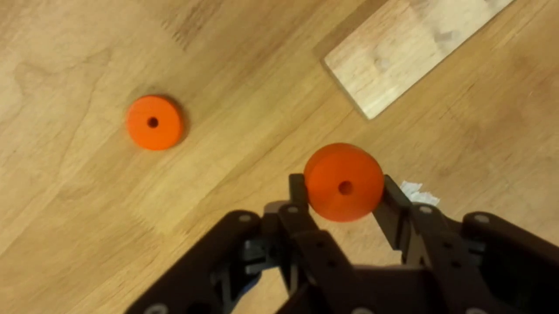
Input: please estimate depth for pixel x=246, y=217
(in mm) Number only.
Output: 117
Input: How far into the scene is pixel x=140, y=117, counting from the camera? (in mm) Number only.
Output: 212
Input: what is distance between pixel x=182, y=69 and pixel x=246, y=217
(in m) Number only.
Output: 0.14
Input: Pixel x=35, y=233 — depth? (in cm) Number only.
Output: 23
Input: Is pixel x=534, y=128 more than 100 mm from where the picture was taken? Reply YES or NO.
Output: YES
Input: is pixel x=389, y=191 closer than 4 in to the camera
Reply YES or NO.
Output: NO
